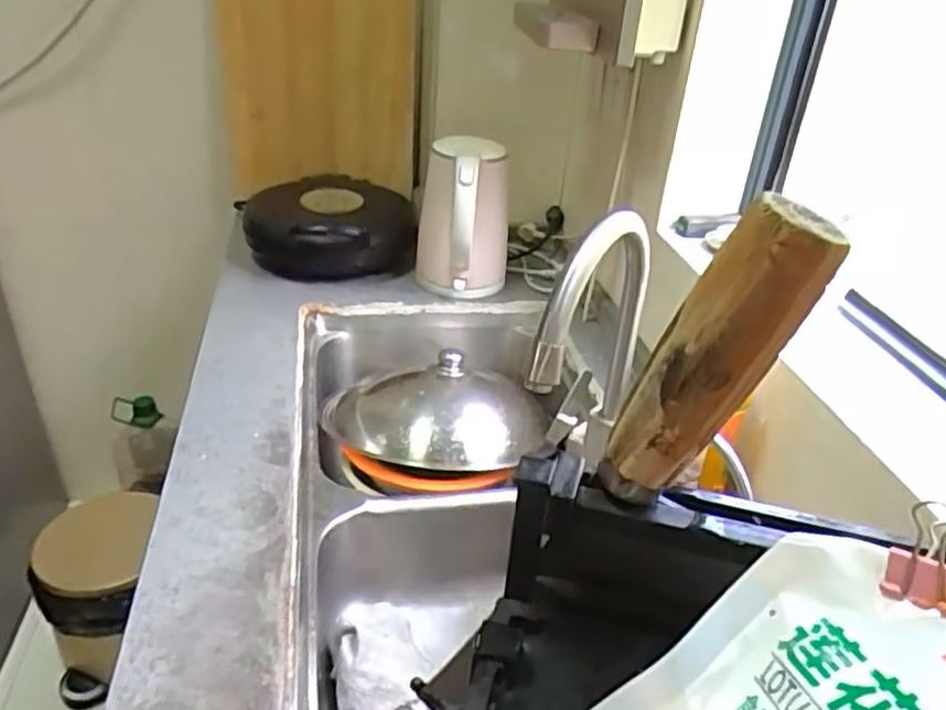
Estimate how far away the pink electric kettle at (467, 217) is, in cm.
121.1
